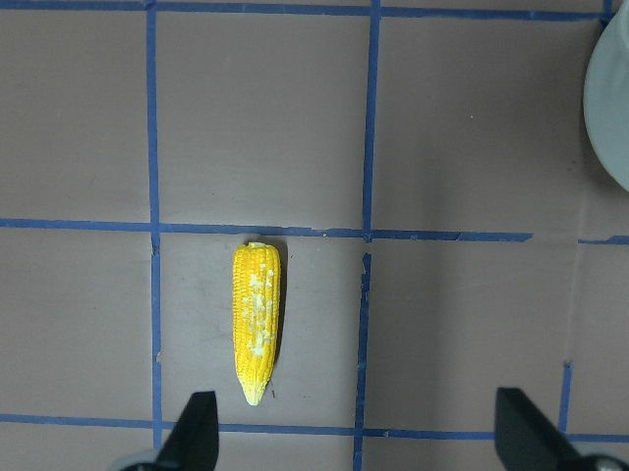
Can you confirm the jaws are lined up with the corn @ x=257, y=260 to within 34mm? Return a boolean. false
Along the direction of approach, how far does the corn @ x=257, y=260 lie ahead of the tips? 315mm
